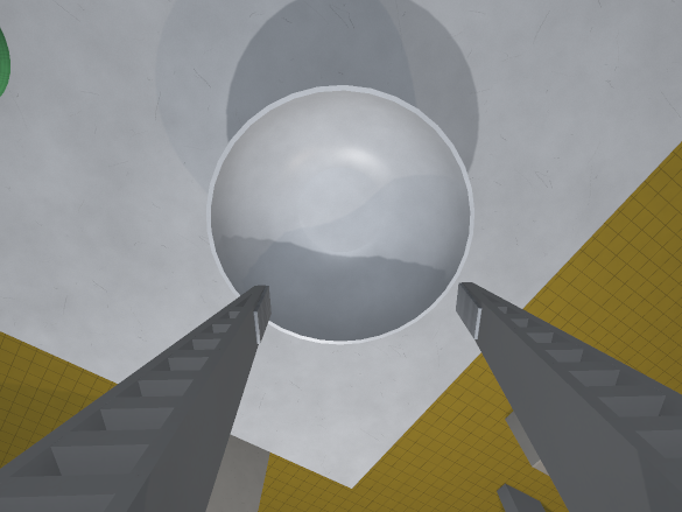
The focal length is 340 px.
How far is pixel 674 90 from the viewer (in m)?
0.26

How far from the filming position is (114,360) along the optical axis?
35.1 centimetres

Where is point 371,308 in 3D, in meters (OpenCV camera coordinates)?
(0.026, 0.044, 0.291)

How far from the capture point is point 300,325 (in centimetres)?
27.5

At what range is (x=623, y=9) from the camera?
0.799ft

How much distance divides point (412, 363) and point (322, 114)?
255 millimetres

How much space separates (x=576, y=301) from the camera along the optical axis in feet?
4.13

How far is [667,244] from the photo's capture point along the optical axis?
46.41 inches

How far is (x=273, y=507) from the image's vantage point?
1641 millimetres

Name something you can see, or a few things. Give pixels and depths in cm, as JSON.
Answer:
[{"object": "bowl", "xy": [341, 214], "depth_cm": 29.4}]

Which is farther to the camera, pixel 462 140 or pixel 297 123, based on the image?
pixel 462 140

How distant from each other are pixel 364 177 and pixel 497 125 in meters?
0.12

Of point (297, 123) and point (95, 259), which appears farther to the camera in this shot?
point (95, 259)

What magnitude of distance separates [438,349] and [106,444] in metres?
0.33

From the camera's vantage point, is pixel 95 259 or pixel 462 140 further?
pixel 95 259

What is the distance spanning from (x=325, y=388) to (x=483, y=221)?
0.23m

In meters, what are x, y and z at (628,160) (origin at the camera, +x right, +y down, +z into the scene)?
(0.244, -0.081, 0.282)

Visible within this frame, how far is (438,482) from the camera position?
1594mm
